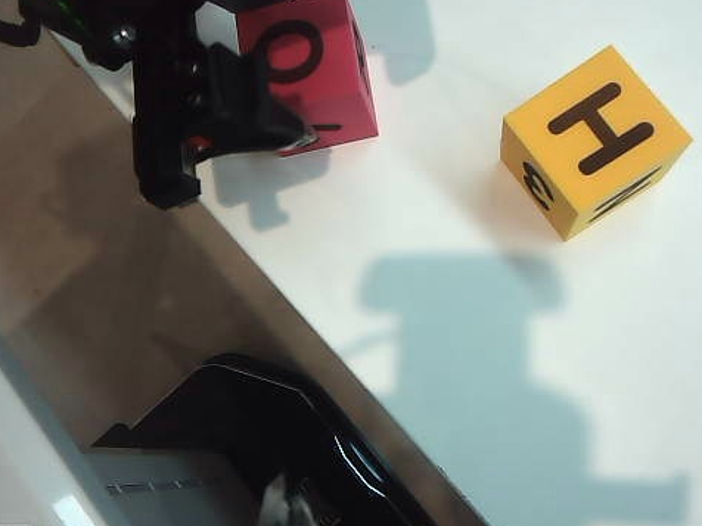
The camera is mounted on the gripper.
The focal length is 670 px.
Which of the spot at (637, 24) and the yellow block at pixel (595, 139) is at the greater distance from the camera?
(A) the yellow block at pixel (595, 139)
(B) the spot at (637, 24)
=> (B)
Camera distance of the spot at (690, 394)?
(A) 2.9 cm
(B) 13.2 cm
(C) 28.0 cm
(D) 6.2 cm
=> (C)
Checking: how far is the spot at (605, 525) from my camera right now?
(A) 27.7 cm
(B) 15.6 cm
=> (A)
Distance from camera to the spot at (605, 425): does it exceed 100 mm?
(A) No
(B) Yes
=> (B)
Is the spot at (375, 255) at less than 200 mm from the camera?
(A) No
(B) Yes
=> (A)
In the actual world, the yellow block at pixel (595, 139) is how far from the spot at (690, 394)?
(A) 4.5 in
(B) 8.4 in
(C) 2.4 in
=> (A)
